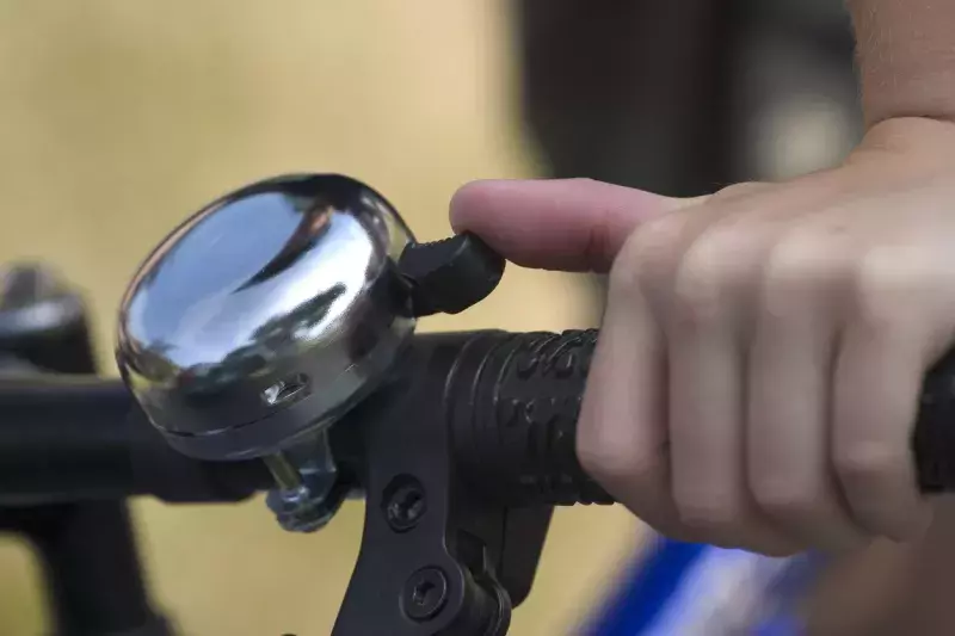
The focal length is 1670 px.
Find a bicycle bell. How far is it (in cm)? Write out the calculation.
Location: (282, 318)
Opposite edges: (139, 400), (468, 235)
Span in the image = √((468 - 139)² + (400 - 235)²) = 368 px
True span ≈ 6.6 cm
Distance = focal length × true span / span in the image = 1670 × 6.6 / 368 = 30.0 cm
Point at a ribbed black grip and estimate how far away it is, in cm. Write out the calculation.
Location: (523, 417)
Opposite edges: (517, 334), (531, 504)
Span in the image = √((531 - 517)² + (504 - 334)²) = 171 px
True span ≈ 3.1 cm
Distance = focal length × true span / span in the image = 1670 × 3.1 / 171 = 30.3 cm
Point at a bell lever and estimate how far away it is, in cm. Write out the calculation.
Location: (450, 273)
Opposite edges: (407, 282), (504, 261)
Span in the image = √((504 - 407)² + (282 - 261)²) = 99 px
True span ≈ 1.9 cm
Distance = focal length × true span / span in the image = 1670 × 1.9 / 99 = 32.1 cm
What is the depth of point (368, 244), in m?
0.30
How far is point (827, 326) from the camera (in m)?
0.27
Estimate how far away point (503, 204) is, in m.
0.33
